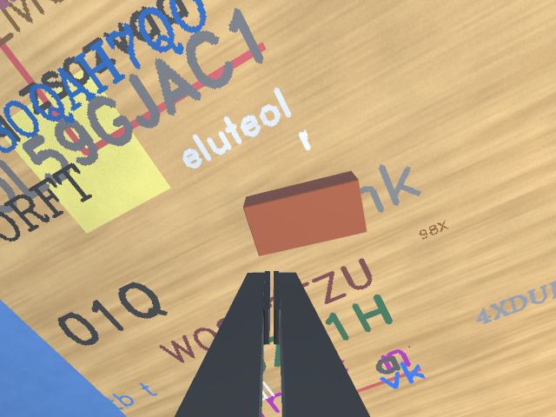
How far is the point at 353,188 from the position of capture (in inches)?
4.77

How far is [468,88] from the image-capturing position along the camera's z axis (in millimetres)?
119

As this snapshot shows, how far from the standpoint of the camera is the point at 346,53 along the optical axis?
115 mm

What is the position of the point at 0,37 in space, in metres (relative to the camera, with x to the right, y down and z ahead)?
(-0.103, -0.064, 0.113)

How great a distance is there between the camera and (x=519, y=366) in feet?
0.579

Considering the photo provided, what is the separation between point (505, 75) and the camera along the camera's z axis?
0.386 feet

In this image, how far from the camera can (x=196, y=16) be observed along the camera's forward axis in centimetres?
11.0

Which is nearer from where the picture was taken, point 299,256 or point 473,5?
point 473,5

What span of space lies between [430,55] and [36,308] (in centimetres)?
22.2

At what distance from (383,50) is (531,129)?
0.071m

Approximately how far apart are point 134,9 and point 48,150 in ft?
0.225

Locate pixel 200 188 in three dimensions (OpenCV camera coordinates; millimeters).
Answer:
(-35, -9, 135)

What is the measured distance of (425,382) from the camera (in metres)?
0.182

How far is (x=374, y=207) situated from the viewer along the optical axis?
0.455 feet

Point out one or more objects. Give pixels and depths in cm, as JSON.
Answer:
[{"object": "block", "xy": [306, 214], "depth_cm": 12.5}]

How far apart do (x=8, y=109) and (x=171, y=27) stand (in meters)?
0.075

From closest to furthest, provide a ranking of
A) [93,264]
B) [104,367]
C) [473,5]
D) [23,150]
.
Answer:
[473,5] < [23,150] < [93,264] < [104,367]

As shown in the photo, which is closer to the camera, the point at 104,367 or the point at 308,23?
the point at 308,23
